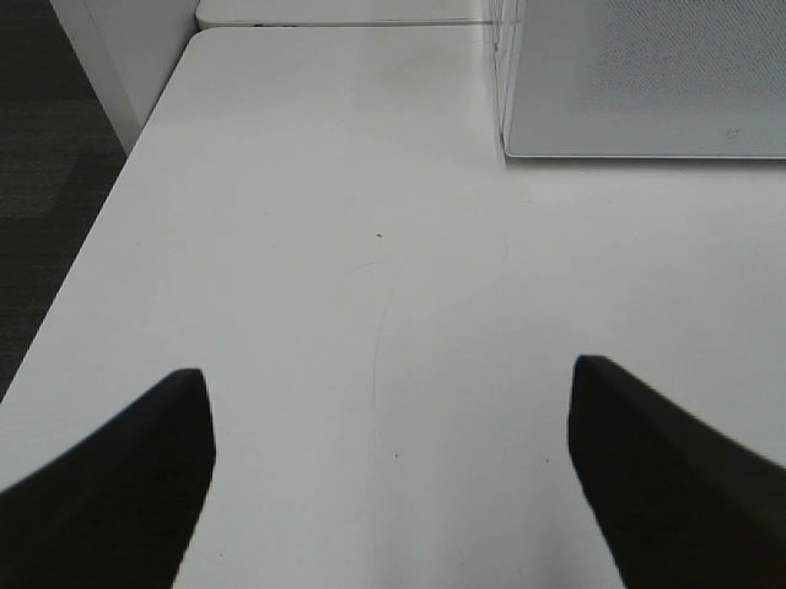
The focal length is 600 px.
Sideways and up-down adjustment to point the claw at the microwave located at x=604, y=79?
Right by 166 millimetres, up by 42 millimetres.
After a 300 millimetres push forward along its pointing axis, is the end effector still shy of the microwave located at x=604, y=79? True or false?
True.
